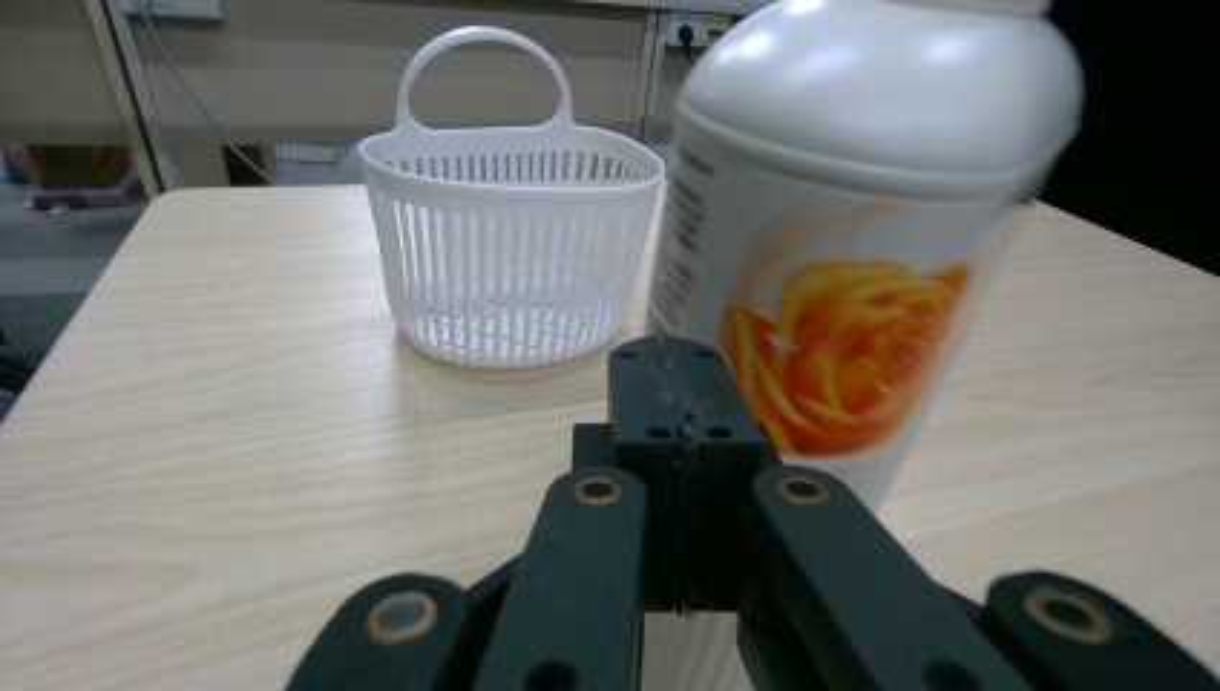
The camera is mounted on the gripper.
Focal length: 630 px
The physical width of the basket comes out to 147 mm.
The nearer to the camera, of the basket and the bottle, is the bottle.
